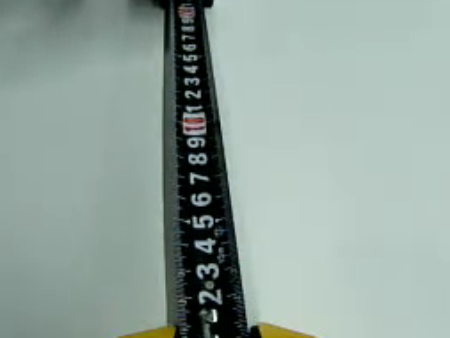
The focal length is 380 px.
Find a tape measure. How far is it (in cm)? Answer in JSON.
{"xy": [207, 315], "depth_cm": 11.3}
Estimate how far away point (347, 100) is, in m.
0.207
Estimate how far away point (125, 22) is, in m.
0.249
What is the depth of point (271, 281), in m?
0.142
